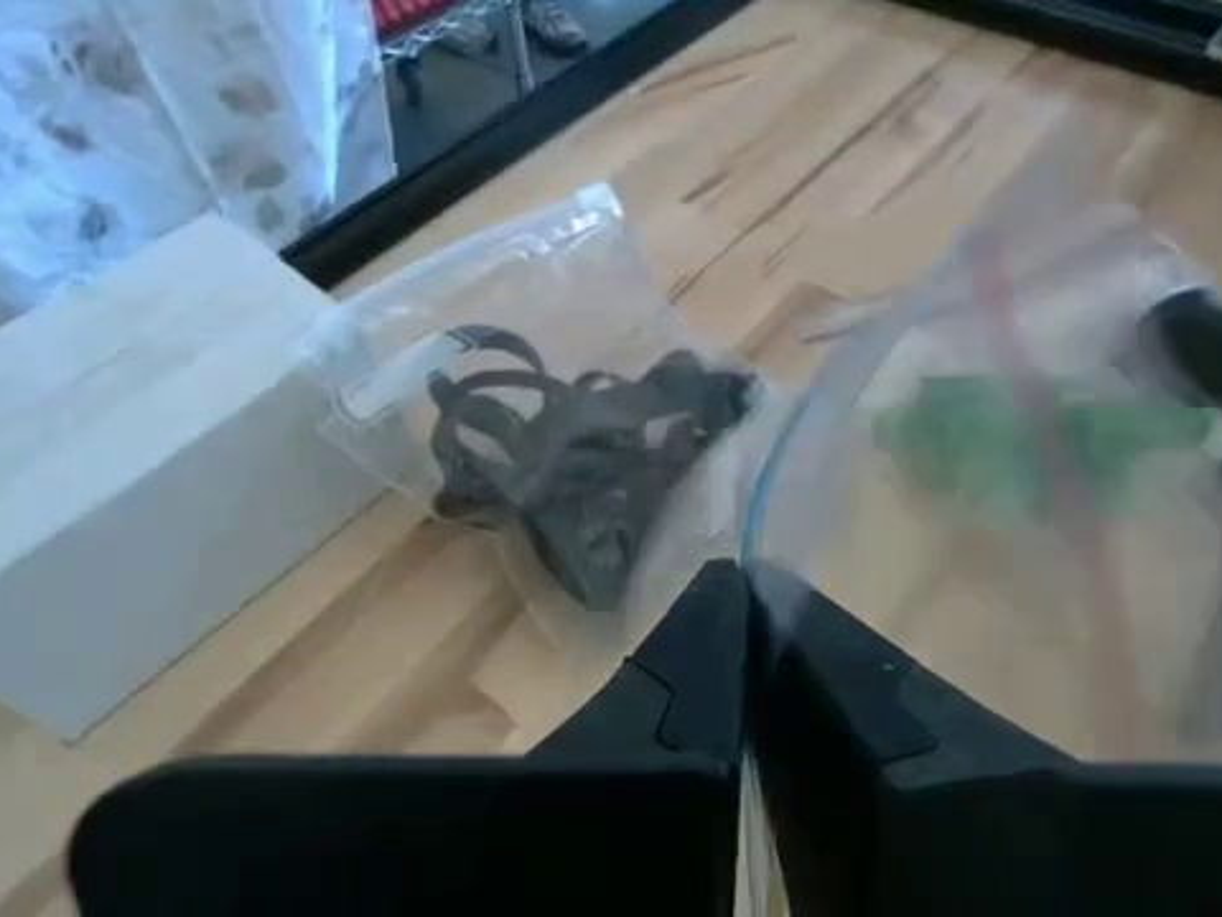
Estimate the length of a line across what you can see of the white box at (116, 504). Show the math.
Real size ≈ 12.7 cm
Edge pixels: (17, 321), (192, 643)
Size in pixels = sqrt((192 - 17)^2 + (643 - 321)^2) = 366 px
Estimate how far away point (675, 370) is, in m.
0.305
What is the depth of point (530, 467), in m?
0.273
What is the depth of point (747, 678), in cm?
7.9
